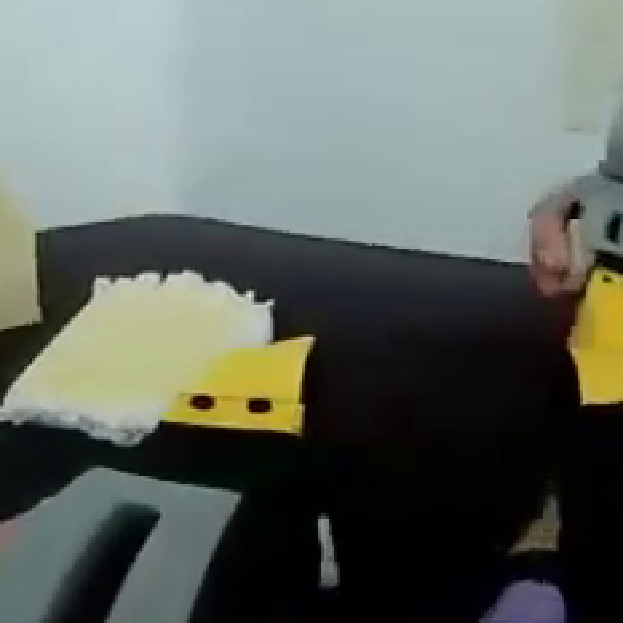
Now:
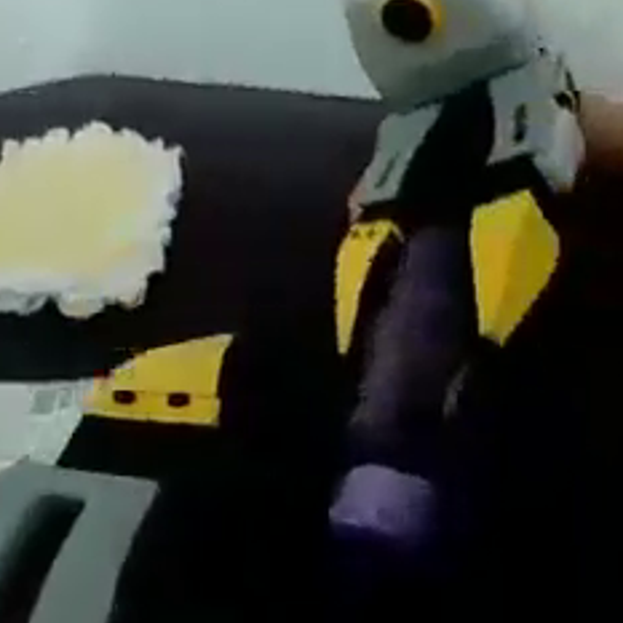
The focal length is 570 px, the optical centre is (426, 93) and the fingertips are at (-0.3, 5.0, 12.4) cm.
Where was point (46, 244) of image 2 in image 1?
[142, 380]
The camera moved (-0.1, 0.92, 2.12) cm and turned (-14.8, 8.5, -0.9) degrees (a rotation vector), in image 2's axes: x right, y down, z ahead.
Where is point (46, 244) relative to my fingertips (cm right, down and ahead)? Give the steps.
Same point in image 1: (142, 380)
Lens distortion: too large to triangulate
Estimated depth ≈ 20.3 cm
Right of the camera ≈ -16.7 cm
Down from the camera ≈ 6.7 cm
Offset = (right, down, depth) - fingertips = (-16.7, 6.7, 20.3) - (-0.3, 5.0, 12.4) = (-16.4, 1.7, 7.9) cm
Between the fingers? no
